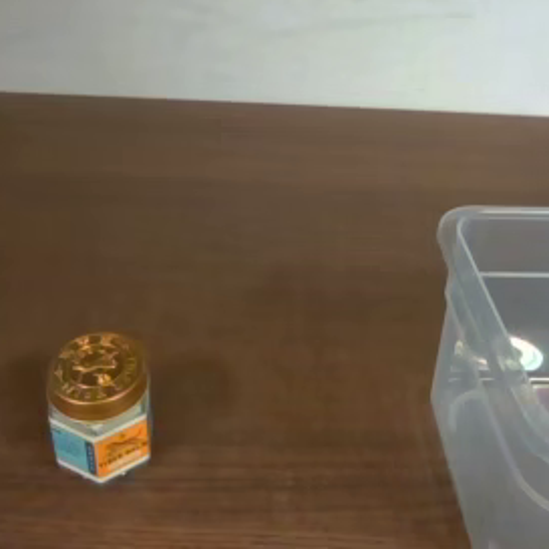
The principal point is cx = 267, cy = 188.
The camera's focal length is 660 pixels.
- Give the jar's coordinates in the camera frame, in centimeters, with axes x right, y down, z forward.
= -6.5, 8.5, 25.1
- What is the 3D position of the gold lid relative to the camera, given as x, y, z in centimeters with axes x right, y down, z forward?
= -6.8, 7.1, 26.2
